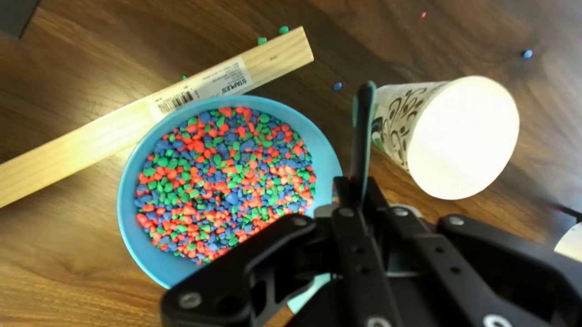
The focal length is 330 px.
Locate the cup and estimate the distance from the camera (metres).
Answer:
[448, 136], 0.227 metres

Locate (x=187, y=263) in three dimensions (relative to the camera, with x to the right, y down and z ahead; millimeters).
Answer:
(-93, 87, 292)

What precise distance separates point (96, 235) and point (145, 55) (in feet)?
0.56

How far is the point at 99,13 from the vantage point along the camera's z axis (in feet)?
0.85

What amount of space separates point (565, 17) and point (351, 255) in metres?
0.42

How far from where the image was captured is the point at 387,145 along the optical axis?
10.69 inches

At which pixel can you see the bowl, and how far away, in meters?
(327, 159), 0.275 meters

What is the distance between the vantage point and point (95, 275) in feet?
1.05

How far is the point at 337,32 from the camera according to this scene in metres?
0.30

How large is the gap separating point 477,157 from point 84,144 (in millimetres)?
309

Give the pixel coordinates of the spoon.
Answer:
(363, 132)

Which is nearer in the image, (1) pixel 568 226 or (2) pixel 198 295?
(2) pixel 198 295

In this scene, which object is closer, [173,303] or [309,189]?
[173,303]

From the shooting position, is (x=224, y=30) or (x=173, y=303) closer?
(x=173, y=303)

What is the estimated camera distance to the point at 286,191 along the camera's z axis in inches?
11.92

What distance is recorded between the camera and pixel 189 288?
88 millimetres

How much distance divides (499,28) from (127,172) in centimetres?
37.3

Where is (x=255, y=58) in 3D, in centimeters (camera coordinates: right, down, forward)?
(-3.3, -9.2, 29.0)

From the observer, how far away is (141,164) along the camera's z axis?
24.7 centimetres

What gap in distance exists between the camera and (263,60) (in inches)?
11.48
